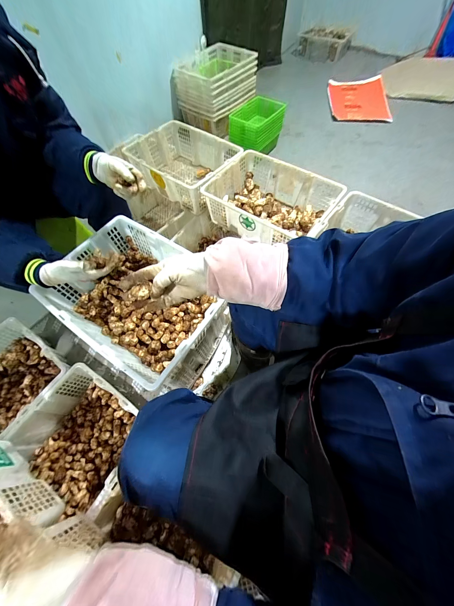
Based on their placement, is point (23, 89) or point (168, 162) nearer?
point (23, 89)

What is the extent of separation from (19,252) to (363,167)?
1.875 m

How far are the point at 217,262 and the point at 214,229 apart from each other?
0.928 m

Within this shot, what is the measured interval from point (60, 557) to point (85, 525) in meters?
0.439

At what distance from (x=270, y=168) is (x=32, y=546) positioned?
123.3 centimetres

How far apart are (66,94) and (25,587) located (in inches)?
69.90

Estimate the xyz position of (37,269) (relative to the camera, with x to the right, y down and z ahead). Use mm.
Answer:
(-476, -85, 548)

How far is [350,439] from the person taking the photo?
0.164 m

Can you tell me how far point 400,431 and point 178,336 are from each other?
0.585 m

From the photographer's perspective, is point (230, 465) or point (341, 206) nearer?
point (230, 465)

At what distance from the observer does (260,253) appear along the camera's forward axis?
1.139 ft

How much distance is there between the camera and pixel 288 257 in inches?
13.62

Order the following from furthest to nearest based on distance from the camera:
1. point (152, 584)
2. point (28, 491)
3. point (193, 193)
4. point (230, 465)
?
point (193, 193) → point (28, 491) → point (230, 465) → point (152, 584)

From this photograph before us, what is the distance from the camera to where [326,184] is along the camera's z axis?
2.969 feet

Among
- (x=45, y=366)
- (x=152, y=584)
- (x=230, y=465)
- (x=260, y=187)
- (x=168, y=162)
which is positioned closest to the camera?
(x=152, y=584)

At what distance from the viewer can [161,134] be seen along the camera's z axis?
120.9 cm

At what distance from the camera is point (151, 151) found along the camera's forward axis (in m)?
1.175

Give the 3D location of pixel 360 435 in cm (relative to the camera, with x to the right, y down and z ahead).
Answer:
(9.7, 9.7, 15.9)

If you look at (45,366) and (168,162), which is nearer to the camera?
(45,366)

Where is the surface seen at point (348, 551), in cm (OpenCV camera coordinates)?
(7.7, 15.7, 13.8)

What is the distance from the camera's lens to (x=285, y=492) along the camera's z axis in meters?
0.285

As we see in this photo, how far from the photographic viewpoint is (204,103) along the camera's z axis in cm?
157.6

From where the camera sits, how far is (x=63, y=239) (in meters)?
1.019
